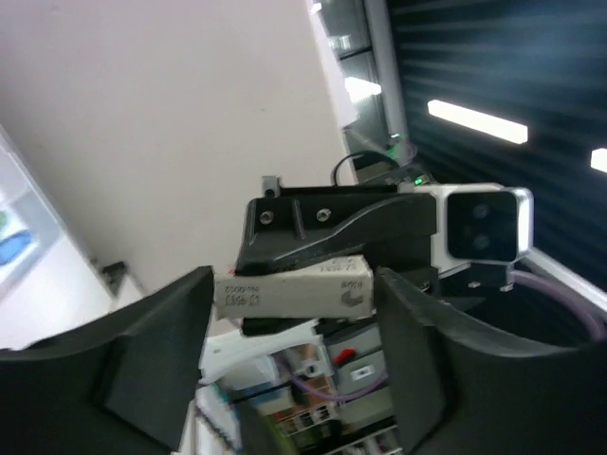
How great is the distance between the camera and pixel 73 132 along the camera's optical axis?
684mm

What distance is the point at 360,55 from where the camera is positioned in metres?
4.134

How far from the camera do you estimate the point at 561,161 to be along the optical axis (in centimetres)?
276.8

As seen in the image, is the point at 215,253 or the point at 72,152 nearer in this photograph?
the point at 72,152

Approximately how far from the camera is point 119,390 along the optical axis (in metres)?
0.084

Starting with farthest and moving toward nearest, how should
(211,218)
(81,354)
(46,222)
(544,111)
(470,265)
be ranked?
(544,111), (211,218), (46,222), (470,265), (81,354)

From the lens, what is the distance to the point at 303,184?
2.752 ft

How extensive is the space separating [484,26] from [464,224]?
3.476m

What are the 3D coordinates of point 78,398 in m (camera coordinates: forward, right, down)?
(0.069, -0.043, 0.032)

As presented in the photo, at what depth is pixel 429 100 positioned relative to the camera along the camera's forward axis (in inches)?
161.39

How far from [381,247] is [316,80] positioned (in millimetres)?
623

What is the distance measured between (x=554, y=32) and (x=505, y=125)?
2.625 ft

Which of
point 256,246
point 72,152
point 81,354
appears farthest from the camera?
point 72,152

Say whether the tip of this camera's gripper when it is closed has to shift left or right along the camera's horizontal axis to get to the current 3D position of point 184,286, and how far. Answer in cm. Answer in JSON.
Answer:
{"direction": "left", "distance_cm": 3.5}

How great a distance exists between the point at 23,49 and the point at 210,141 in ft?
1.086

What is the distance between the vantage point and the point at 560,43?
2.430m

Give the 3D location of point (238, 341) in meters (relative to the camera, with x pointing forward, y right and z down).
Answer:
(0.565, -0.104, 0.173)

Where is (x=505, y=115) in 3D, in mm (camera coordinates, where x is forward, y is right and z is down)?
(3129, 1688, -958)

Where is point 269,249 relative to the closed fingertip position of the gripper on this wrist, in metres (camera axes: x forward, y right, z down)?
(-0.010, -0.007, -0.010)

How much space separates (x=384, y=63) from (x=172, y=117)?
4038 millimetres

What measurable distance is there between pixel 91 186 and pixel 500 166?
11.658 feet

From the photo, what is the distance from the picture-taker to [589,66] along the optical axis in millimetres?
2300

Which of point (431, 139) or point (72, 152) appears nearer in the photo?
point (72, 152)

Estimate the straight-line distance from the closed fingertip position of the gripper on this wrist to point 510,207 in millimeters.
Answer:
134

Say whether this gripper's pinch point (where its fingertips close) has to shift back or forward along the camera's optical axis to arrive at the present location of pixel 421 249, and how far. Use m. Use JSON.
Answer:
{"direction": "forward", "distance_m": 0.054}

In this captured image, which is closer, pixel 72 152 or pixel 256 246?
pixel 256 246

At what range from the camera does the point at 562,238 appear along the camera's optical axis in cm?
304.8
